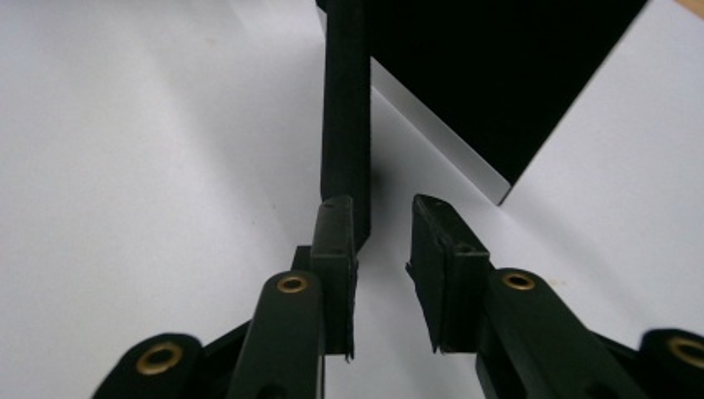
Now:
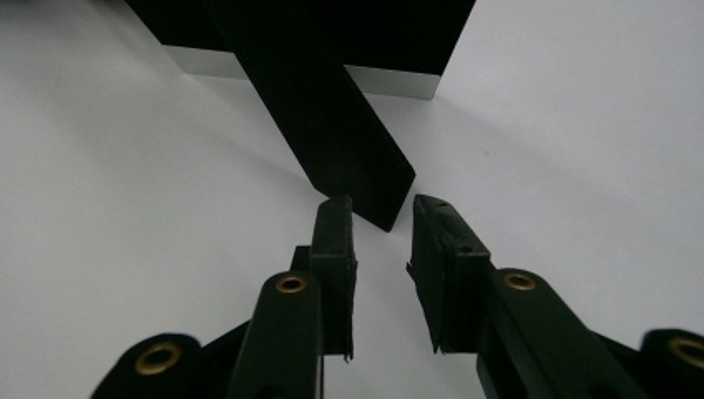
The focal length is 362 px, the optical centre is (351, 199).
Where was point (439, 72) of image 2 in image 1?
[511, 180]
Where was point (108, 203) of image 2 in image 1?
[102, 275]
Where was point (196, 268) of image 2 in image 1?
hidden
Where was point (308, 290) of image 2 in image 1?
on the gripper
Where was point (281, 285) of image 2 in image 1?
on the gripper
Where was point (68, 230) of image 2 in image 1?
[49, 301]
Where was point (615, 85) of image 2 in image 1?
out of view
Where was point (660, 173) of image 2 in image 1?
out of view
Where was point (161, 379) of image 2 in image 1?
on the gripper
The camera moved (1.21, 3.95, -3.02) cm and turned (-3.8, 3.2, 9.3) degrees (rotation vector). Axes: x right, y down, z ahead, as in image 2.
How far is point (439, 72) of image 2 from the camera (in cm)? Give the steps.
In image 1: (511, 180)
Lens distortion: small
Without the rotation = (511, 180) rotated by (3.8, -3.2, -9.3) degrees = (482, 133)
Disparity in y = 133 − 72 = 61 px
Pixels from centre = 133 − 199 = -66 px
Depth = (focal length × move down − pixels from centre × move ahead) / disparity = (362 × 3.95 − (-66) × (-3.02)) / 61 = (1429.9 − 199.32) / 61 = 1230.58 / 61 = 20.2 cm
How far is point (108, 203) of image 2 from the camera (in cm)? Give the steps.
In image 1: (102, 275)
Lens distortion: small
Without the rotation = (102, 275) rotated by (3.8, -3.2, -9.3) degrees = (90, 294)
Disparity in y = 294 − 203 = 91 px
Pixels from centre = 294 − 199 = 95 px
Depth = (focal length × move down − pixels from centre × move ahead) / disparity = (362 × 3.95 − 95 × (-3.02)) / 91 = (1429.9 − (-286.9)) / 91 = 1716.8 / 91 = 18.9 cm
